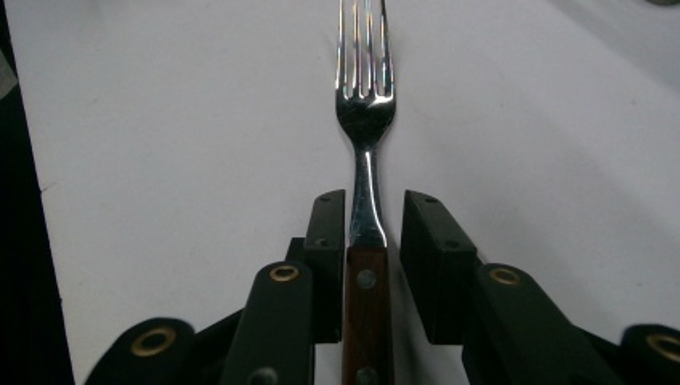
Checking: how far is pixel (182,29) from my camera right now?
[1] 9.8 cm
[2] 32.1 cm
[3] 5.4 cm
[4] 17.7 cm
4

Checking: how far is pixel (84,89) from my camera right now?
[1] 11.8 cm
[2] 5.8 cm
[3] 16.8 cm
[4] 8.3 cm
3

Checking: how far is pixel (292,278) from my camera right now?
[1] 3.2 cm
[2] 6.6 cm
2

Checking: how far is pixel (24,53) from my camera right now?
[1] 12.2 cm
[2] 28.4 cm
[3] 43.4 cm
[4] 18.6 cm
4

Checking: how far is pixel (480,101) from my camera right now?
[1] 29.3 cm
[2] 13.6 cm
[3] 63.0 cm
2

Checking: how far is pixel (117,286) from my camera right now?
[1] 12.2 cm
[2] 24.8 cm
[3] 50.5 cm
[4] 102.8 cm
1

